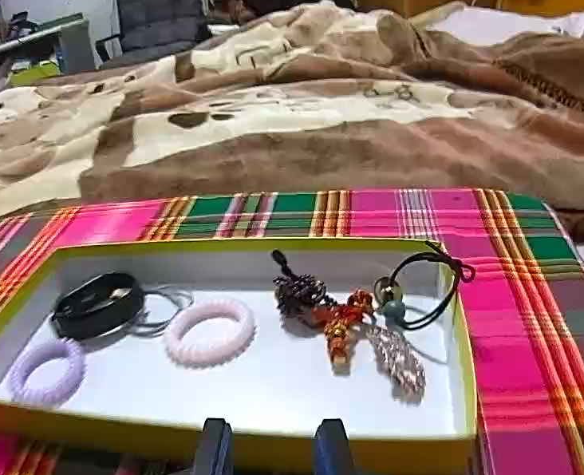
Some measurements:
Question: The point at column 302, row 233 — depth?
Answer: about 38.7 centimetres

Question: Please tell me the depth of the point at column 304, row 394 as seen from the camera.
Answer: about 24.4 centimetres

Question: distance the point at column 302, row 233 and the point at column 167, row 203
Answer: about 15.1 centimetres

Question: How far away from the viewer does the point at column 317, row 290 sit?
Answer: about 29.2 centimetres

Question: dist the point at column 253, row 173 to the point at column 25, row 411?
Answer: about 48.7 centimetres

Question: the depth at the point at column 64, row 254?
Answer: about 34.6 centimetres

